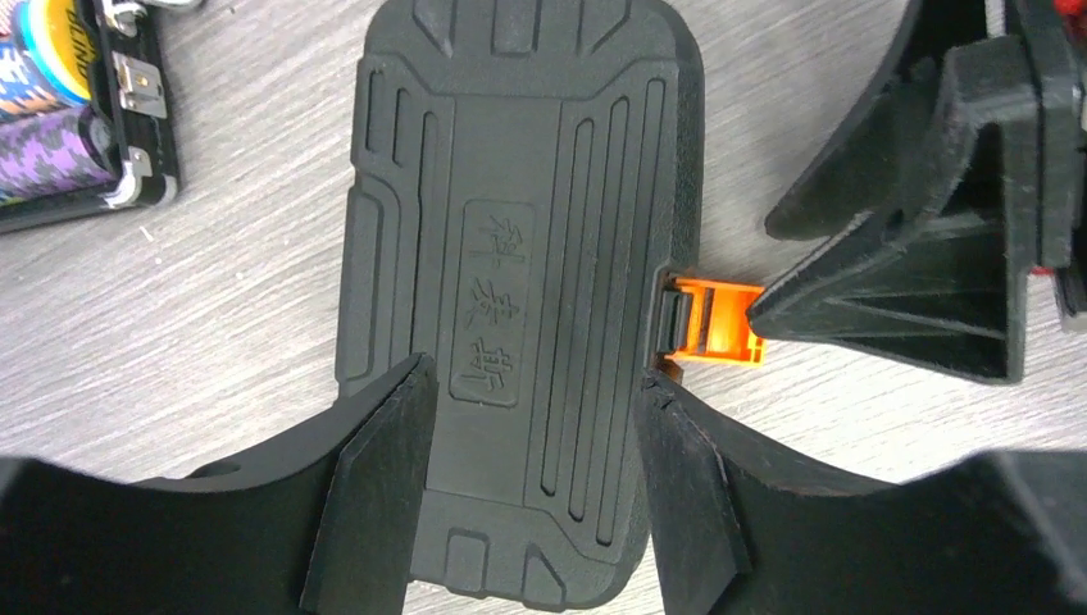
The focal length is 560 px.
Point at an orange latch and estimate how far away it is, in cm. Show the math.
Location: (722, 342)
Endpoints: (714, 363), (721, 283)
Apparent span = √((721 - 714)² + (363 - 283)²) = 80 px
Physical span ≈ 3.6 cm
Distance from the camera = focal length × physical span / apparent span = 560 × 3.6 / 80 = 25.2 cm
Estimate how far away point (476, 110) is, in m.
0.212
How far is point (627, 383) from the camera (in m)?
0.206
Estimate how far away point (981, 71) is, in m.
0.105
